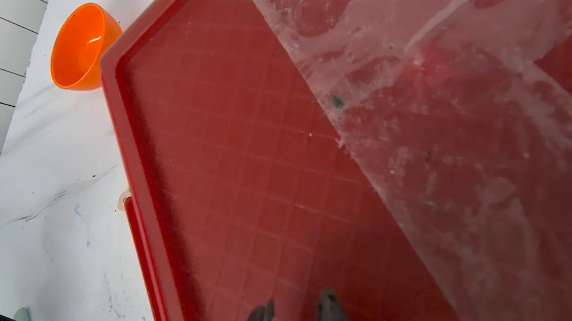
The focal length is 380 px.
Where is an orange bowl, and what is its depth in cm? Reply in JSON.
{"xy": [91, 30], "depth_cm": 53.8}
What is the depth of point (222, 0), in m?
0.158
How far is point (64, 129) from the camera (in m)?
0.548
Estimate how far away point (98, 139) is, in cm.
50.1
